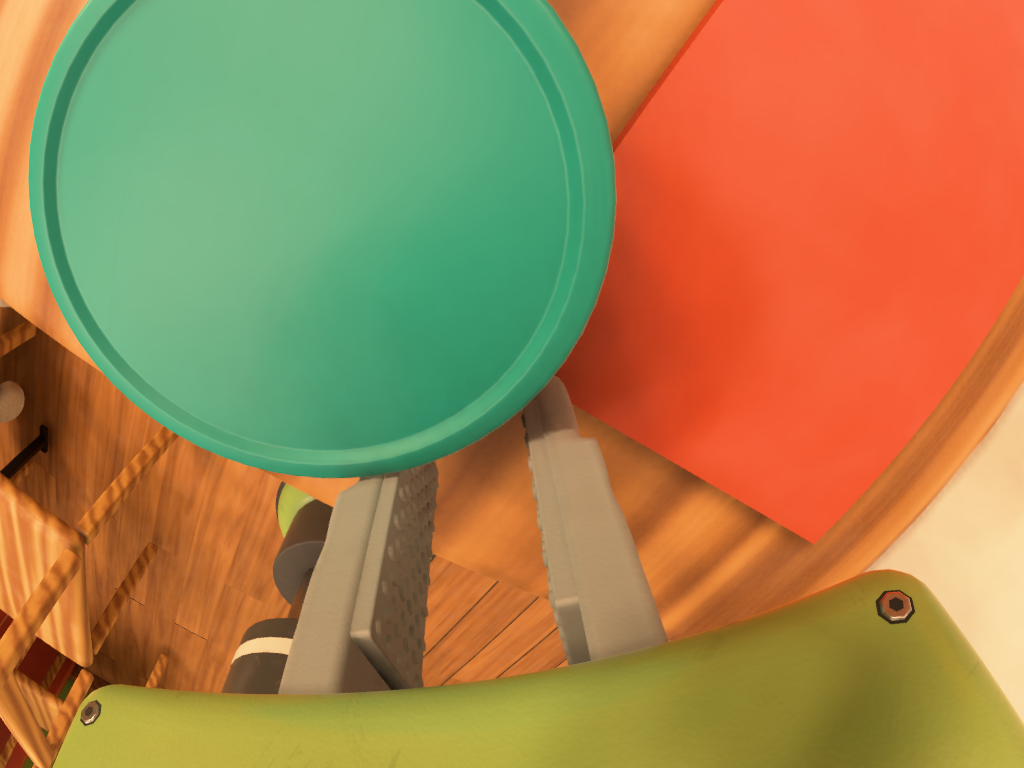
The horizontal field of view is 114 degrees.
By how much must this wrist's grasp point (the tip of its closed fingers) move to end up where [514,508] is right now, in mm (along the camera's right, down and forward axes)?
(11, 36, 22)

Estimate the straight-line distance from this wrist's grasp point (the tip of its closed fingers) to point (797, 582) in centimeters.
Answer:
16.9

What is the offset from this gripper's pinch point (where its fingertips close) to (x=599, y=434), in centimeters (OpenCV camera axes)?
(3.7, 1.0, 1.0)

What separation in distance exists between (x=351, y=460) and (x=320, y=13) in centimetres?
7.9

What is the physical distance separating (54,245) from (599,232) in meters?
0.096

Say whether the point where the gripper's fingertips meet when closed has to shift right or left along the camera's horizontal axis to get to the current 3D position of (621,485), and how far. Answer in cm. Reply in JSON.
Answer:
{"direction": "right", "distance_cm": 4.6}

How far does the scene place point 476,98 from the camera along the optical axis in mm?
62

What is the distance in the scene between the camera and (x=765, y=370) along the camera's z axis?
0.136 meters

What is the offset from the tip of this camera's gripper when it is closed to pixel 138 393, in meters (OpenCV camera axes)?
(-0.065, -0.004, -0.061)

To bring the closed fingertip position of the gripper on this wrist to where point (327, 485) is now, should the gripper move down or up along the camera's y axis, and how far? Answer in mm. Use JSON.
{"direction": "down", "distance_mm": 28}

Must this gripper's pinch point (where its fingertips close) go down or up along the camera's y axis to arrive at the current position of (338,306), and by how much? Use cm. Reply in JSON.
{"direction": "up", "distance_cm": 1.8}

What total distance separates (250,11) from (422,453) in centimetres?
8.1

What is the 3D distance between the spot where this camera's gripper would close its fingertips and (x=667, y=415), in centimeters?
5.4

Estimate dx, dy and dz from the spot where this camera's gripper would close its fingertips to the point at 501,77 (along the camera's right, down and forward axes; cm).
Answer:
(0.9, -4.6, -8.6)

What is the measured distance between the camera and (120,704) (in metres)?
0.043

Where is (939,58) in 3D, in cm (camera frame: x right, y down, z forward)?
(12.6, -9.6, 9.2)

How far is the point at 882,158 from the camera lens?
0.108m

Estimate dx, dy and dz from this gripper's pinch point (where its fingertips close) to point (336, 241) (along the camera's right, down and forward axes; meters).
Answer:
(-0.016, -0.027, -0.073)

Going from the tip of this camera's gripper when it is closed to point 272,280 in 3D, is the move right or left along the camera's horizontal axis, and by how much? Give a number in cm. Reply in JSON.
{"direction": "left", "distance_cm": 2.8}

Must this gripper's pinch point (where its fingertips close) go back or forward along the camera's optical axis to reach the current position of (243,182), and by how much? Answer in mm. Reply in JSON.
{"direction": "back", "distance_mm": 80}
